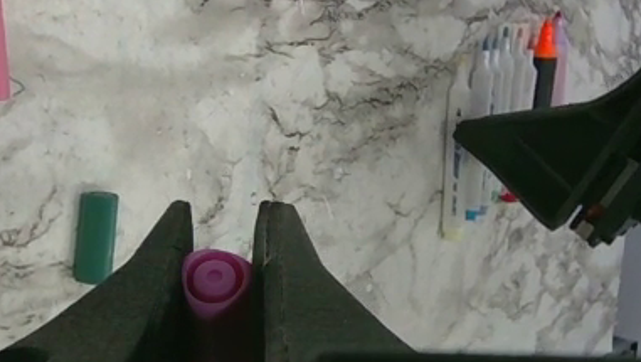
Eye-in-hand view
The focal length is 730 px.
The camera sees the spot at pixel [24, 73] at a depth of 22 cm.
The z-distance from the camera to the spot at pixel [105, 83] is 24 cm.
When the spot at pixel [596, 167] and the spot at pixel [559, 337] are compared by distance to the camera, the closer is the spot at pixel [596, 167].
